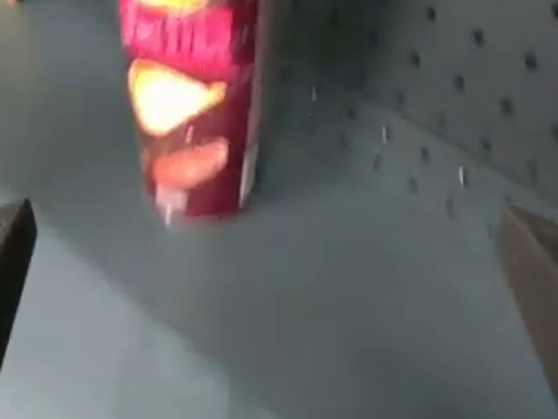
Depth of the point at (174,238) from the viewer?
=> The point at (174,238) sits about 0.343 m away.
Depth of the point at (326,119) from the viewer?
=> The point at (326,119) sits about 0.386 m away.
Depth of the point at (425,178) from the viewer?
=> The point at (425,178) sits about 0.366 m away.
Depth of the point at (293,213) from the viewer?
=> The point at (293,213) sits about 0.365 m away.
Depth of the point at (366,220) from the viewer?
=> The point at (366,220) sits about 0.368 m away.
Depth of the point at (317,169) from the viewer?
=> The point at (317,169) sits about 0.390 m away.
